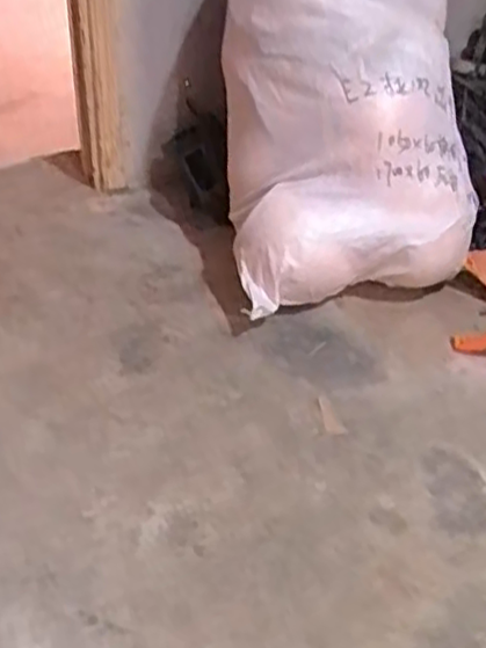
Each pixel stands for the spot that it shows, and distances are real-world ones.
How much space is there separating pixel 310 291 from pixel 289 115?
13.57 inches

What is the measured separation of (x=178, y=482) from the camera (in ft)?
3.92

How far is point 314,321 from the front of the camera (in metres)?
1.57

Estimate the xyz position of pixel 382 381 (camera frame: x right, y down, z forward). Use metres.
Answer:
(0.257, 0.107, 1.449)

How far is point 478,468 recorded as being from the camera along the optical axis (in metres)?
1.24

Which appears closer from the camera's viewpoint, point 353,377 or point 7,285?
point 353,377

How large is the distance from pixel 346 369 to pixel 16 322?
654 millimetres

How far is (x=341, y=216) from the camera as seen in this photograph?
154.4cm

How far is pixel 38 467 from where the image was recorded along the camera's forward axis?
1.23m

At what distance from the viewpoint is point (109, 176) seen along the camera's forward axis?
92.03 inches

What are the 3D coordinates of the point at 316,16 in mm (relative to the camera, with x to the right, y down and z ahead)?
(138, -581, 1487)

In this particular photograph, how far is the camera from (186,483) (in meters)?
1.19

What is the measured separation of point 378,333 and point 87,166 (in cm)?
117.8

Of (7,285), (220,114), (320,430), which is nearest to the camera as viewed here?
(320,430)

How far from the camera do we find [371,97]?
4.813ft

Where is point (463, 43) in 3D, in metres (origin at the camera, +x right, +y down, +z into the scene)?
(0.609, -0.775, 2.166)

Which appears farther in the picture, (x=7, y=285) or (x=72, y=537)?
(x=7, y=285)

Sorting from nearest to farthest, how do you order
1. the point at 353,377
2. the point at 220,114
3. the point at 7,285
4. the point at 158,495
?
the point at 158,495 < the point at 353,377 < the point at 7,285 < the point at 220,114

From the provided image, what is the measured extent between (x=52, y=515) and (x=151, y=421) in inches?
9.09

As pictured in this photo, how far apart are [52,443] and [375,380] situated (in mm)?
582

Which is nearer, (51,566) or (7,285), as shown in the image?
(51,566)

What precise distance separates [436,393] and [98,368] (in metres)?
0.60

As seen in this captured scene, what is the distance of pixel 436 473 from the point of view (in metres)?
1.23
